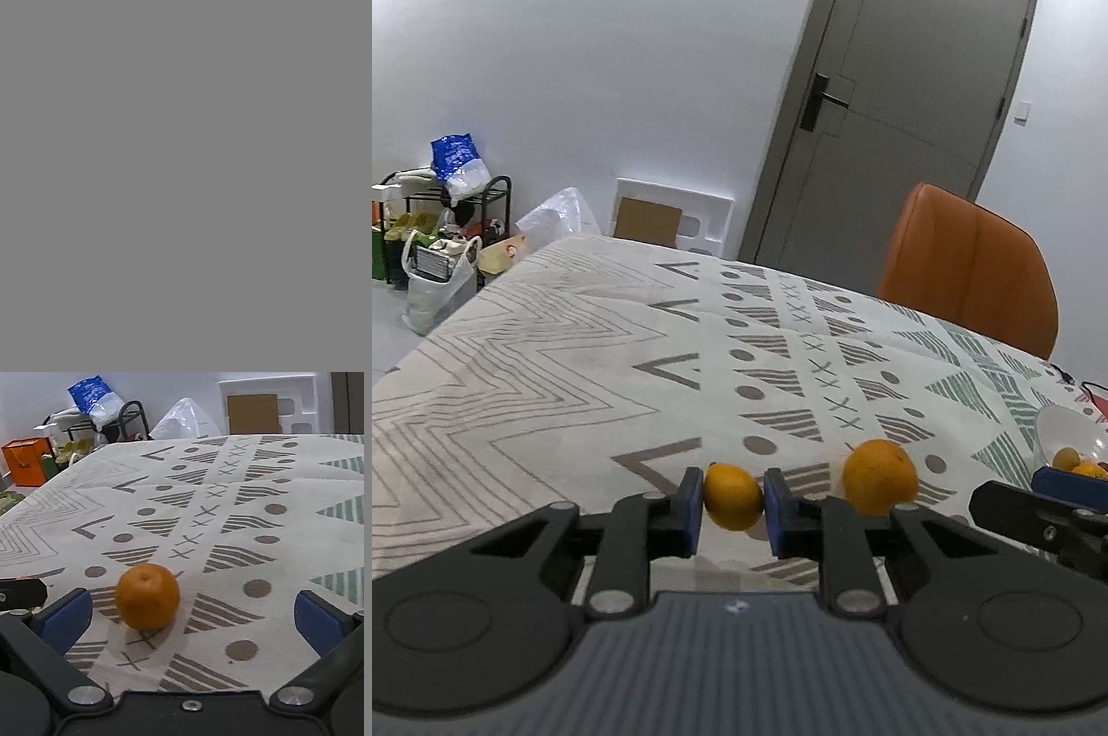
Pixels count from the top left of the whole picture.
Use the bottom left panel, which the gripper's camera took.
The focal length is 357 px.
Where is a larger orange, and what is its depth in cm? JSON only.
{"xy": [147, 596], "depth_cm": 19.9}
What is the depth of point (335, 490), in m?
0.30
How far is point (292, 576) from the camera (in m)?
0.23
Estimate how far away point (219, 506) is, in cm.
32.4
